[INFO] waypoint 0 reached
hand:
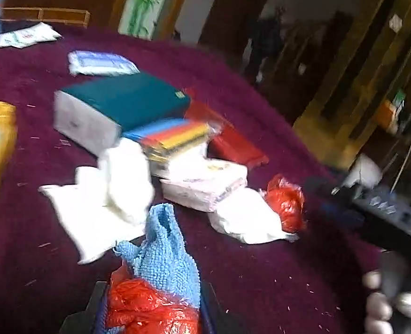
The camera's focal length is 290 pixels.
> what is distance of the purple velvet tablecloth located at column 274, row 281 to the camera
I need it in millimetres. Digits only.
244
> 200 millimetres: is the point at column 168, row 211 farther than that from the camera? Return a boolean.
False
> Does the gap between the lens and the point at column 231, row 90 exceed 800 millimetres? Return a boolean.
False
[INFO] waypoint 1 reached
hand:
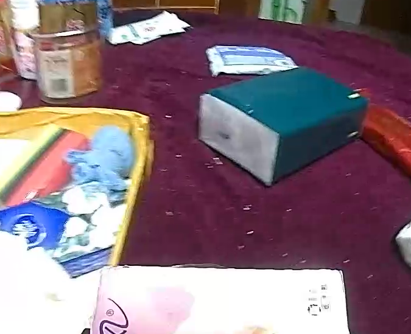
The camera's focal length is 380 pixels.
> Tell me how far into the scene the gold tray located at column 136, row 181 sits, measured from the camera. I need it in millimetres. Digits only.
221
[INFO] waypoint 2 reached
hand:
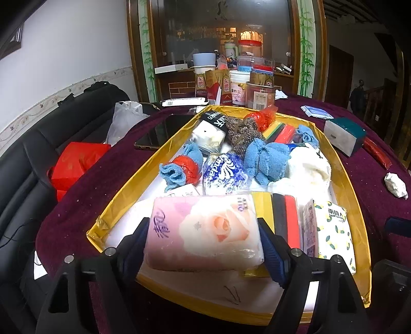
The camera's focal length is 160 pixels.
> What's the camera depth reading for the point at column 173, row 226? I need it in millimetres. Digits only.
97
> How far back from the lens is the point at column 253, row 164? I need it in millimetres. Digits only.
173
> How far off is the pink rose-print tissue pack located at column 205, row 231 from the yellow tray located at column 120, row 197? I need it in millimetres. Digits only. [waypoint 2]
87
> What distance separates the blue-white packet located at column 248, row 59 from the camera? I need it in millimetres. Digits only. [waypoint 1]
496
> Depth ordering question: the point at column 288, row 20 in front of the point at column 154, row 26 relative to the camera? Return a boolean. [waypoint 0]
False
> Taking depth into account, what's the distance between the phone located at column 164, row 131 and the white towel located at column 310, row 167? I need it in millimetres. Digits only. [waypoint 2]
265
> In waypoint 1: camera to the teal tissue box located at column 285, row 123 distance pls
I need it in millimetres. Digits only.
275
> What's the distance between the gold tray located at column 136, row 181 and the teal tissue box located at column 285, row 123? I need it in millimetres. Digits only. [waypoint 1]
121
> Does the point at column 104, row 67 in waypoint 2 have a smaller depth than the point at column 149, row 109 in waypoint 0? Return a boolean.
False
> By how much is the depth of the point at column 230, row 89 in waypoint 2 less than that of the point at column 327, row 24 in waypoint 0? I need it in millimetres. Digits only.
2723
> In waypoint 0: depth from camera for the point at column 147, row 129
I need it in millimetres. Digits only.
256
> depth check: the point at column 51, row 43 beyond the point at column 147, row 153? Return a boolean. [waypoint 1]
True
